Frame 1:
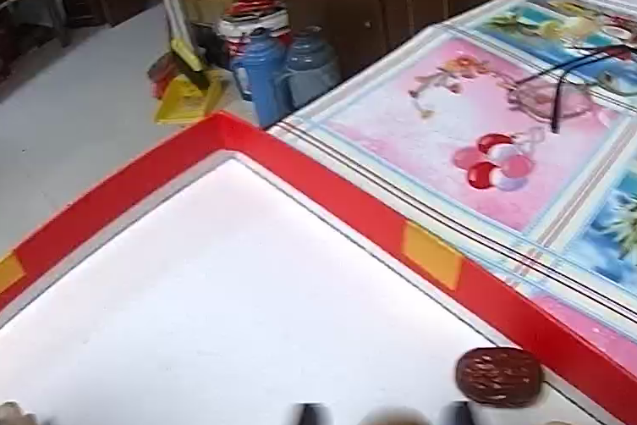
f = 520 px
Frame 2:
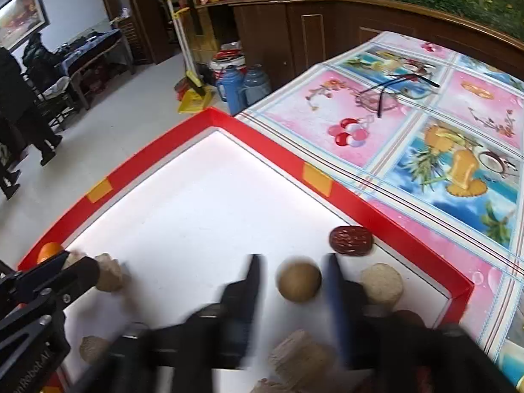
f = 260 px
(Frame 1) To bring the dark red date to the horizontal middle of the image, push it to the left.
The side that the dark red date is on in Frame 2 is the right.
